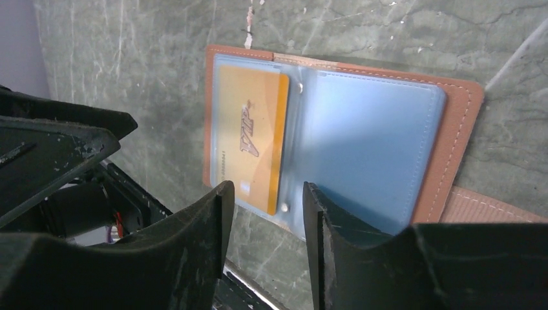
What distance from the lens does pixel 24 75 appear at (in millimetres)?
476

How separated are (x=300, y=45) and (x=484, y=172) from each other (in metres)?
0.10

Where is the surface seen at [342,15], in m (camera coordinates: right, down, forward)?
(0.029, -0.064, 0.129)

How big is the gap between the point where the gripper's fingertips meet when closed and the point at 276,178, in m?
0.02

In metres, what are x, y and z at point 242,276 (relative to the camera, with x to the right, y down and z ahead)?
(-0.030, 0.100, 0.228)

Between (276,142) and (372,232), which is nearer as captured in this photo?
(372,232)

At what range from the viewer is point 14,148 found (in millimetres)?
134

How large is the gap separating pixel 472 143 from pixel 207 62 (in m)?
0.17

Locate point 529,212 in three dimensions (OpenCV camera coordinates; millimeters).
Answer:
(90, 21, 100)

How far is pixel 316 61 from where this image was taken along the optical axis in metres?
0.14

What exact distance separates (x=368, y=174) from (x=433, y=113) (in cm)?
3.8

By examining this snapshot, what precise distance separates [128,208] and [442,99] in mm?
340

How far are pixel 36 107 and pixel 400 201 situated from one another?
224 mm

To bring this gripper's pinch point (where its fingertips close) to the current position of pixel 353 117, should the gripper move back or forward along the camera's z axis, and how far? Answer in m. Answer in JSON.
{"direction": "back", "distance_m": 0.022}

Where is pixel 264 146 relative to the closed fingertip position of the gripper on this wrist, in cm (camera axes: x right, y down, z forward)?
(-0.3, -2.3, 1.7)

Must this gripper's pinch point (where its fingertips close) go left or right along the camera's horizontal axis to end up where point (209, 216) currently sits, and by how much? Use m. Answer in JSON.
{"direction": "left", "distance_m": 0.019}

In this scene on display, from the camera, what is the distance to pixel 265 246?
0.20m

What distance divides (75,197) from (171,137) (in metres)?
0.18

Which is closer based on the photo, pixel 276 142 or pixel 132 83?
pixel 276 142

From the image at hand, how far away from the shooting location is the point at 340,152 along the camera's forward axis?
0.14m

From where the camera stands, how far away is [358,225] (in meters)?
0.09

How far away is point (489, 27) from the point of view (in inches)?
3.80

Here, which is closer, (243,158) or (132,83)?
(243,158)

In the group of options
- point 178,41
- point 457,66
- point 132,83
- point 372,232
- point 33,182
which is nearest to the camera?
point 372,232

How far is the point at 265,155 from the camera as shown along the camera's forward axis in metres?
0.17

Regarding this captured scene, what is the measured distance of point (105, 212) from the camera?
349mm

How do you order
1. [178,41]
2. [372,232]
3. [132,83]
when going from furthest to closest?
[132,83] → [178,41] → [372,232]
